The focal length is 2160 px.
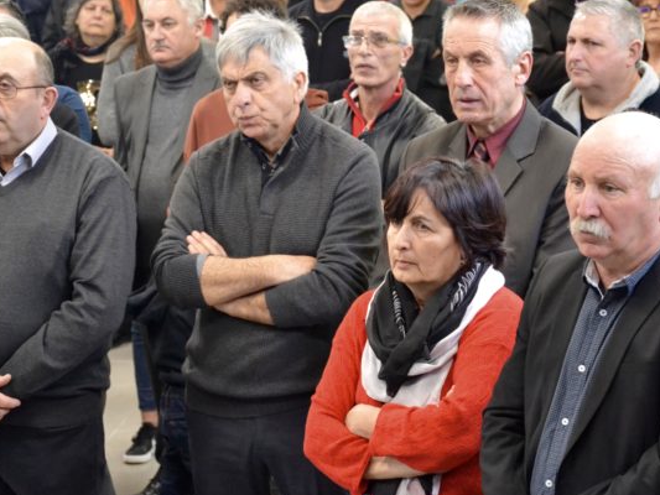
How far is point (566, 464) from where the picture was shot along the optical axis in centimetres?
414

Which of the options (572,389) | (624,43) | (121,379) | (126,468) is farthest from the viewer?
(121,379)

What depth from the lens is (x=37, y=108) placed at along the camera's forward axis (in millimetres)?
5789

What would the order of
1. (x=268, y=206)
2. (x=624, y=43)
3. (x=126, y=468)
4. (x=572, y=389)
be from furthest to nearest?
1. (x=126, y=468)
2. (x=624, y=43)
3. (x=268, y=206)
4. (x=572, y=389)

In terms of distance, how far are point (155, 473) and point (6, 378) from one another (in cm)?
287

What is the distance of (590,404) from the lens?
4.07m

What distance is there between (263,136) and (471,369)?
125 centimetres

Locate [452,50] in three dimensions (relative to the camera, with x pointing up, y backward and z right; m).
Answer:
(0.52, -5.69, 0.32)

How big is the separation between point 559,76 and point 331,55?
1.07 meters

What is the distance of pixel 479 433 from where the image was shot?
4.57 metres

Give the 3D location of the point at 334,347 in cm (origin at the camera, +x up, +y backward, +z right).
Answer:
(-23, -492, 1)

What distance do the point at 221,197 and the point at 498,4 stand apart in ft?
2.92

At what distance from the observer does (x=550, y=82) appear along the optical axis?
871cm

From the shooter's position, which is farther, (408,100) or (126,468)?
(126,468)

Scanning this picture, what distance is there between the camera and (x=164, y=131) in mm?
7721

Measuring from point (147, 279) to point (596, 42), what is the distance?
1.85m

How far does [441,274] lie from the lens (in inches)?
186

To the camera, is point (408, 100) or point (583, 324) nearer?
point (583, 324)

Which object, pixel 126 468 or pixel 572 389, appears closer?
pixel 572 389

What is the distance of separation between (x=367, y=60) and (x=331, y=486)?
201cm

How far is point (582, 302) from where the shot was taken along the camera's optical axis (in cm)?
425

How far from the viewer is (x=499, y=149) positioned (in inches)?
219

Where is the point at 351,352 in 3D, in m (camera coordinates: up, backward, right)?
(-0.24, -4.86, 0.05)
